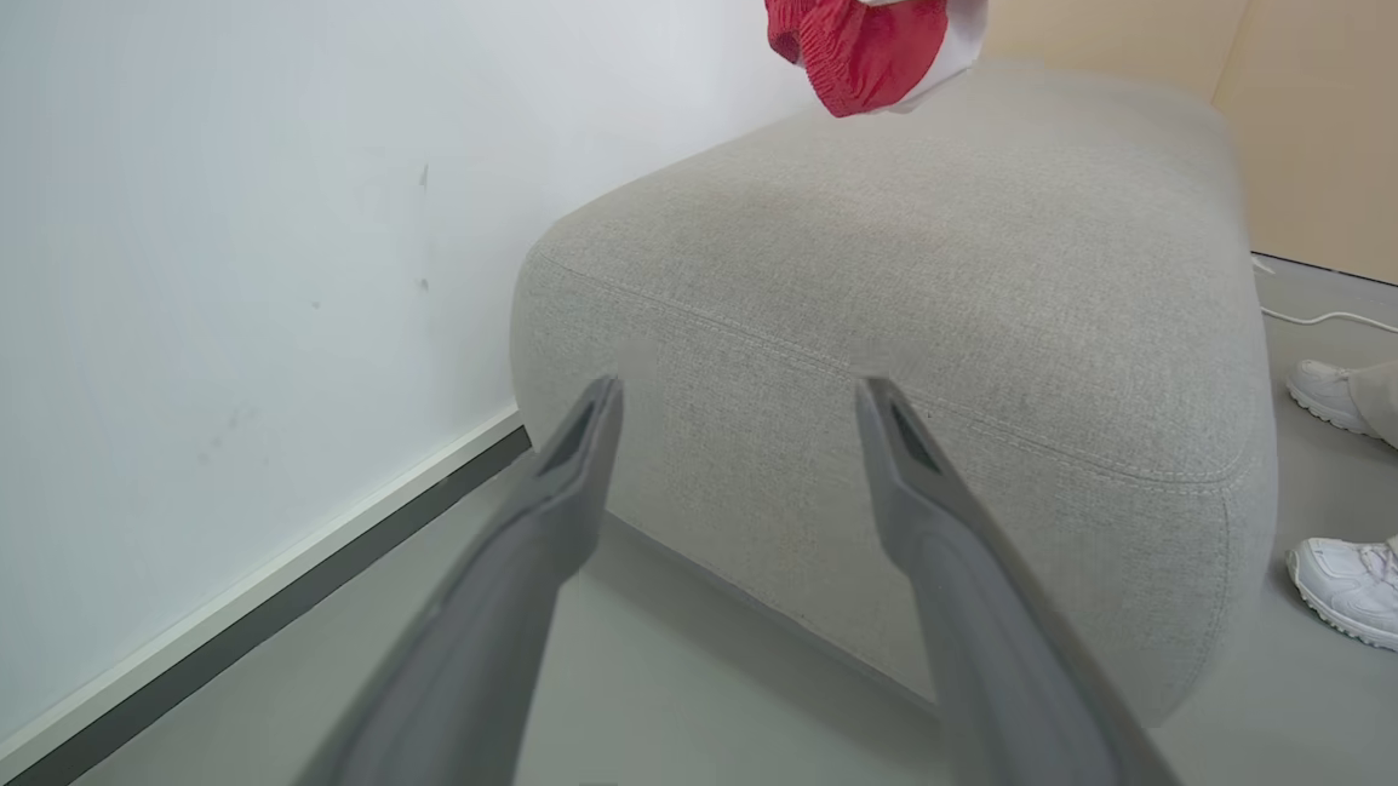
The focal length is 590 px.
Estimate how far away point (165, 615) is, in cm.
44.5
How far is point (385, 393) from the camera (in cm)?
55.1
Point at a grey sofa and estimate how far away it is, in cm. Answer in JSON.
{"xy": [928, 279], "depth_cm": 38.6}
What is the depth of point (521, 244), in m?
0.626
